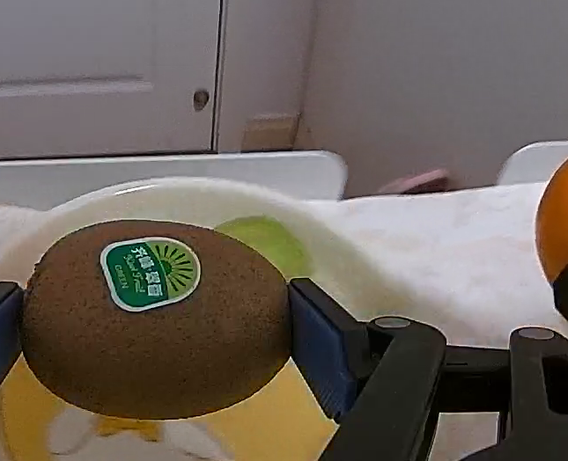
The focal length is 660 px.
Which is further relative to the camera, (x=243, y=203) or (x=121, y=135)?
(x=121, y=135)

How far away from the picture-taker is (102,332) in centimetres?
12.4

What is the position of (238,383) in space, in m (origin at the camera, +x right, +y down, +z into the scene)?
(-0.009, 0.032, 0.134)

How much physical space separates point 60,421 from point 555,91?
0.52 metres

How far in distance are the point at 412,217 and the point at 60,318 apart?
10.50 inches

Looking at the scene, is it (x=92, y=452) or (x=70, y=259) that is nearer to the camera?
(x=70, y=259)

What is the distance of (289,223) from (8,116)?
3.775 feet

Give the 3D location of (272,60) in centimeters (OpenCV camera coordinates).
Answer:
(-1.9, -34.9, 132.8)

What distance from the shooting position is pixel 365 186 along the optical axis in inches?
43.20

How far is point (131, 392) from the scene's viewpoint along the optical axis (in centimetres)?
12.7

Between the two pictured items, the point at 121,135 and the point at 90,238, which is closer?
the point at 90,238

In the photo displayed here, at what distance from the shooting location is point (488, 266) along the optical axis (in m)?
0.35

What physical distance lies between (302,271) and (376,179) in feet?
2.60

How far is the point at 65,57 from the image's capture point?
1.21 meters

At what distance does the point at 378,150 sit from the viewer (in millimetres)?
1040

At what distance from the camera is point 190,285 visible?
132 millimetres

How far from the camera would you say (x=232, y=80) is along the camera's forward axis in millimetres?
1345

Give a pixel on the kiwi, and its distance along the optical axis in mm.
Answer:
(156,318), 126 mm
